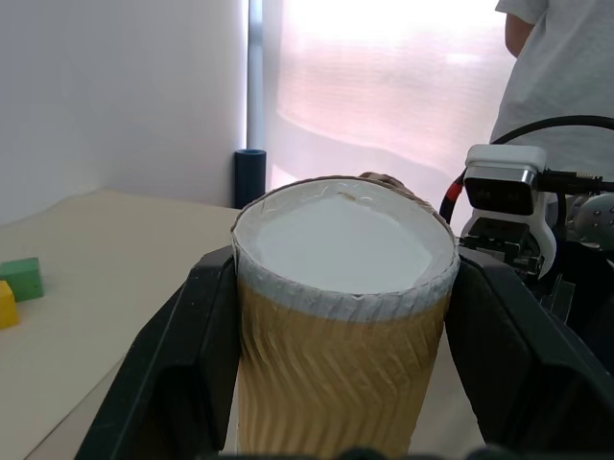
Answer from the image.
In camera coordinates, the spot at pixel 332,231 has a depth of 93 millimeters.
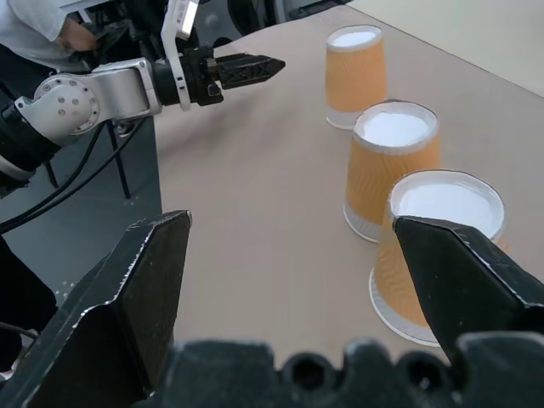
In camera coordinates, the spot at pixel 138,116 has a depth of 368 millimeters.
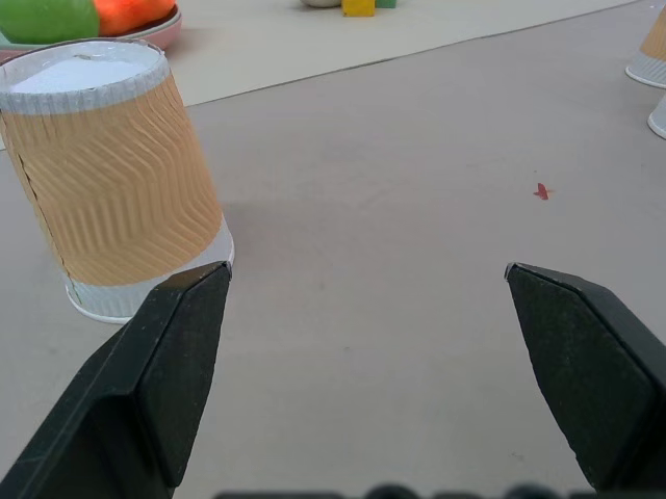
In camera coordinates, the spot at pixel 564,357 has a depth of 78 millimeters.
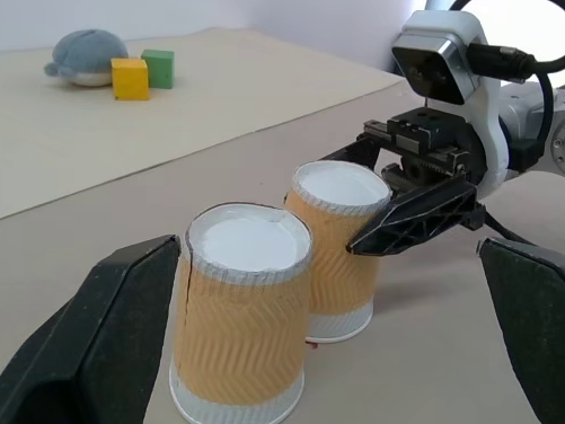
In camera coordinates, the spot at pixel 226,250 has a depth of 180 millimeters.
